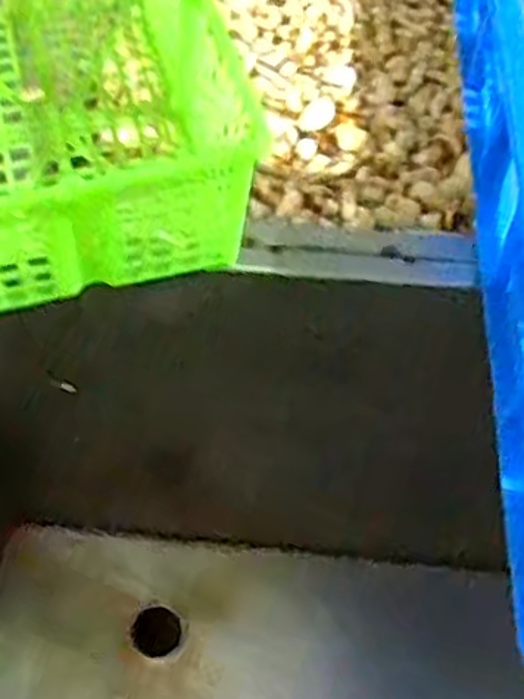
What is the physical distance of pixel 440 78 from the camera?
109.3cm

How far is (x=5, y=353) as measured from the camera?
2.446ft

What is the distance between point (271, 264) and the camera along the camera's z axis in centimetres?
54.1

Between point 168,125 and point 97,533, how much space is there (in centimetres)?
41.3

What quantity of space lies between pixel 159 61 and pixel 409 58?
56.5 cm

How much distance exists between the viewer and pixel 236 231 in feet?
1.682

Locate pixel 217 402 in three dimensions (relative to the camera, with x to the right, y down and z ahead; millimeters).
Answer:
(-40, 46, 764)

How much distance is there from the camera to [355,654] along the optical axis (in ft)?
2.602

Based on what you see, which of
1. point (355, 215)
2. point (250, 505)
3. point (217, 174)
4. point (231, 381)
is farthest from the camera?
point (355, 215)

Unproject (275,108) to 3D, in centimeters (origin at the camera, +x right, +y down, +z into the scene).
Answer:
(1.6, -28.5, 102.9)

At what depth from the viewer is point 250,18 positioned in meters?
1.110

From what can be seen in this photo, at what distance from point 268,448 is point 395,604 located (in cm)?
18.7

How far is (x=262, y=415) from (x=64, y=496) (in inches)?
8.61

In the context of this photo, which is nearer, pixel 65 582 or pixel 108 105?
pixel 108 105

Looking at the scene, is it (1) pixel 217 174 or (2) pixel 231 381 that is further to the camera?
(2) pixel 231 381

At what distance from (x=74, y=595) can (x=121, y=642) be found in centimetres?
6.0

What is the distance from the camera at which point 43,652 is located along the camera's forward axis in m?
0.761

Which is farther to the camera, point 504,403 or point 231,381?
point 231,381

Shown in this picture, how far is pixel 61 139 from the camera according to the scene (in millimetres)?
587

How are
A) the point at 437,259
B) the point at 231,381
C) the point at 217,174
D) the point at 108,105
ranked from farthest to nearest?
1. the point at 231,381
2. the point at 108,105
3. the point at 437,259
4. the point at 217,174

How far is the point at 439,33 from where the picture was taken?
3.737ft

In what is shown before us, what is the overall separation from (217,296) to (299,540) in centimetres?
28.0

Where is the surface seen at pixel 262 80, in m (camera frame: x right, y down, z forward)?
(0.000, -0.325, 1.053)
